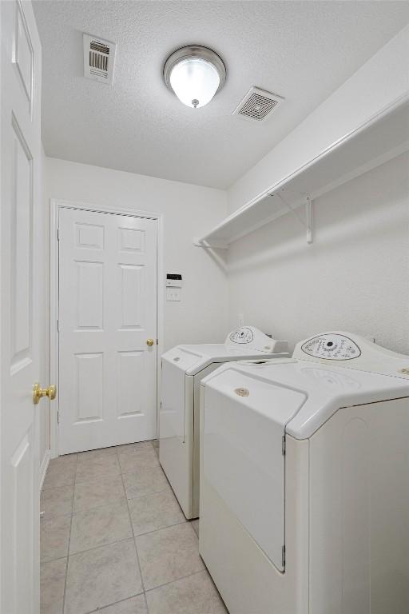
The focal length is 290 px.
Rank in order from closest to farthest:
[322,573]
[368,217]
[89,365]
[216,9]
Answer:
[322,573]
[216,9]
[368,217]
[89,365]

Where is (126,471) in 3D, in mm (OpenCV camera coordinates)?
(-603, 1270, 2234)

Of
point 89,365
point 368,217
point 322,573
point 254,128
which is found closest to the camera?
point 322,573

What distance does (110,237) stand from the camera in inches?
105

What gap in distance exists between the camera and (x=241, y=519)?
1.05 metres

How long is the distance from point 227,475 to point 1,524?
0.78 meters

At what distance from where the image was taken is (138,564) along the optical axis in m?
1.41

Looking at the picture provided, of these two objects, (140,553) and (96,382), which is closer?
(140,553)

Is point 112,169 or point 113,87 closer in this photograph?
point 113,87

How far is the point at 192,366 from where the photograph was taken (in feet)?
5.87

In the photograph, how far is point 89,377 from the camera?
8.49ft

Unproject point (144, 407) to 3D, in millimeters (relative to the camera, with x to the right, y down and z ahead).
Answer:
(-569, 958, 2760)

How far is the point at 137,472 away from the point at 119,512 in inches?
17.5

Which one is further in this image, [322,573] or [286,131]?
[286,131]

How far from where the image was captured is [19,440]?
746 mm

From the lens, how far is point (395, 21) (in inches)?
51.2

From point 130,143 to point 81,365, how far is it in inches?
74.9

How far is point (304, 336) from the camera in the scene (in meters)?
2.00

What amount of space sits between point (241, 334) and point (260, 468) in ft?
4.81

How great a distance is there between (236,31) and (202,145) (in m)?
0.95

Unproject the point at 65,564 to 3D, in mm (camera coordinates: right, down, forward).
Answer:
(-677, 1254, 1410)

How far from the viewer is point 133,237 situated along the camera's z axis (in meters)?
2.75

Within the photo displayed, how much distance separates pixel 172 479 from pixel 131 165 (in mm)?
2576
